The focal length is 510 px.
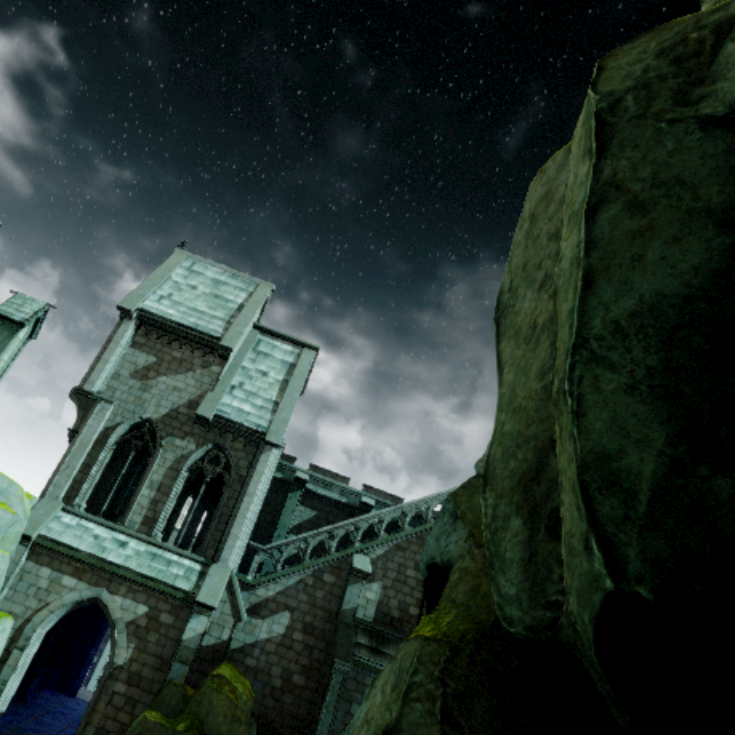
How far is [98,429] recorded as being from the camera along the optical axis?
64.1 feet

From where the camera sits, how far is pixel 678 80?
386cm

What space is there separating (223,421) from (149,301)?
22.3 feet

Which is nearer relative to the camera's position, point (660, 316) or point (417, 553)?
point (660, 316)

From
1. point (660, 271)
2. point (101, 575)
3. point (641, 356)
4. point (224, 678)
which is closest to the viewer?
point (641, 356)

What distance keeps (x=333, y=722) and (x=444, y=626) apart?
14.5 metres

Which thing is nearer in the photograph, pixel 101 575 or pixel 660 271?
pixel 660 271

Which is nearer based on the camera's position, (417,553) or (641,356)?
(641,356)

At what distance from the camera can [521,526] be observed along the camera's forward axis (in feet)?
14.0

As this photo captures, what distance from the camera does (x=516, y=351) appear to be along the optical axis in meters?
5.51

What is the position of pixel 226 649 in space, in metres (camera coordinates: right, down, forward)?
(-5.07, 10.03, 17.79)

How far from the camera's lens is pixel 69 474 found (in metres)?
18.5

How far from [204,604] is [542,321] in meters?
16.4

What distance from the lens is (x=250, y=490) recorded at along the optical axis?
20019 mm

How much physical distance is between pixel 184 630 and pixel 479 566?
567 inches

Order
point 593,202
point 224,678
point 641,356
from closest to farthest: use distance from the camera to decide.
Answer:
point 641,356 < point 593,202 < point 224,678

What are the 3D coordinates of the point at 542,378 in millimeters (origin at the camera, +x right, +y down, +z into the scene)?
(1482, 97, 4647)

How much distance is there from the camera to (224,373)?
22679 millimetres

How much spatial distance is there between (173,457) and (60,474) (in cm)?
424

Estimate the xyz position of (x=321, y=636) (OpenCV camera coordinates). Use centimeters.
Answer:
(-185, 1024, 1945)

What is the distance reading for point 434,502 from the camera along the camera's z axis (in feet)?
74.7

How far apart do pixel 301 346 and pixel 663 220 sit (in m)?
23.3

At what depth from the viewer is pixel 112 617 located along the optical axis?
16.6m
